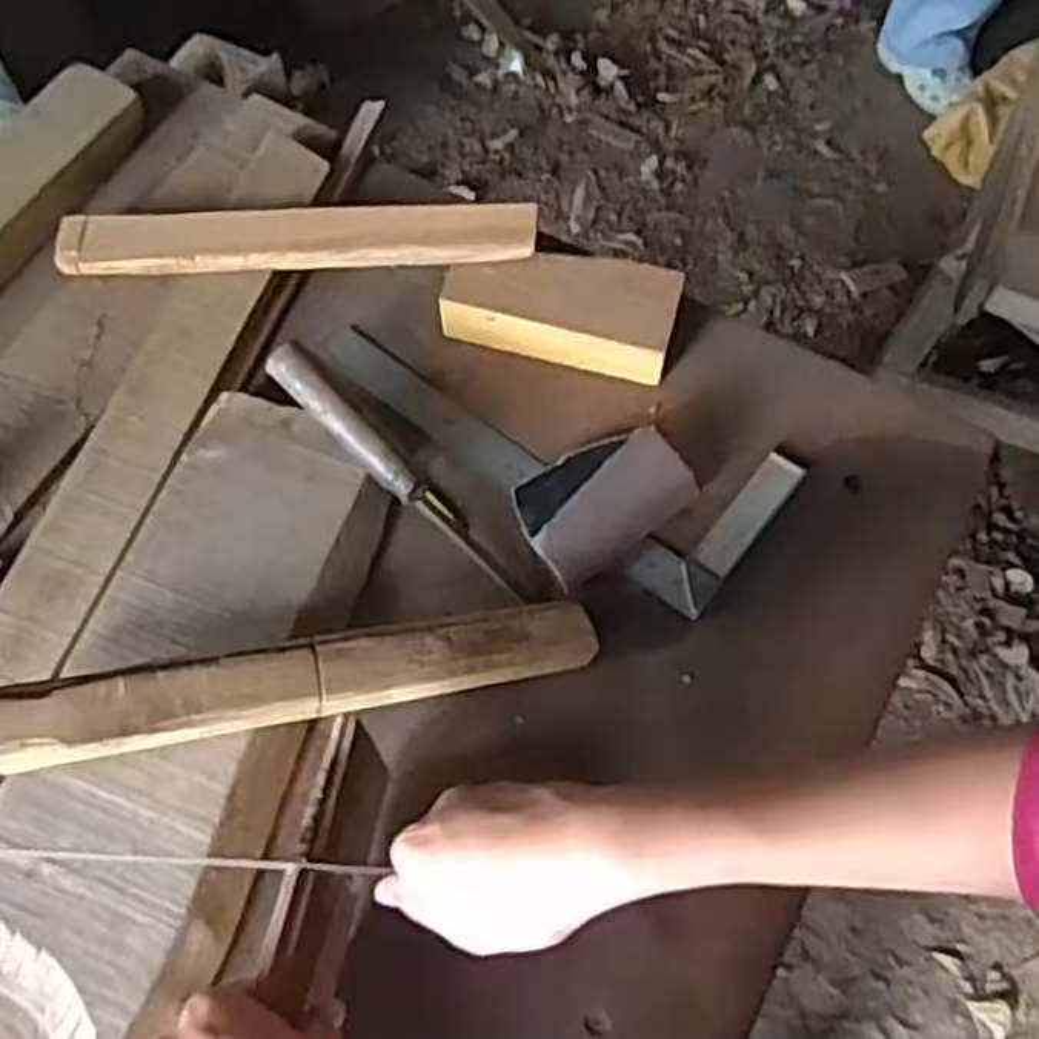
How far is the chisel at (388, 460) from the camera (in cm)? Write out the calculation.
Endpoints: (272, 350), (519, 598)
Actual size ≈ 20.6 cm
Size in the image = sqrt((519 - 272)^2 + (598 - 350)^2) = 350 px
Focal length ≈ 1040 px
Distance from the camera = focal length * actual size / size in the image = 1040 * 20.6 / 350 = 61.2 cm
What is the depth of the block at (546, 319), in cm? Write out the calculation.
Endpoints: (443, 276), (673, 332)
Actual size ≈ 15.3 cm
Size in the image = sqrt((673 - 443)^2 + (332 - 276)^2) = 237 px
Distance from the camera = focal length * actual size / size in the image = 1040 * 15.3 / 237 = 67.1 cm
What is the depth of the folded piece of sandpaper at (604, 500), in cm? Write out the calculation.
Endpoints: (531, 549), (677, 452)
Actual size ≈ 10.2 cm
Size in the image = sqrt((677 - 531)^2 + (549 - 452)^2) = 175 px
Distance from the camera = focal length * actual size / size in the image = 1040 * 10.2 / 175 = 60.6 cm
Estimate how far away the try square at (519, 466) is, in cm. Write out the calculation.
Endpoints: (353, 325), (743, 558)
Actual size ≈ 28.8 cm
Size in the image = sqrt((743 - 353)^2 + (558 - 325)^2) = 454 px
Distance from the camera = focal length * actual size / size in the image = 1040 * 28.8 / 454 = 66.0 cm
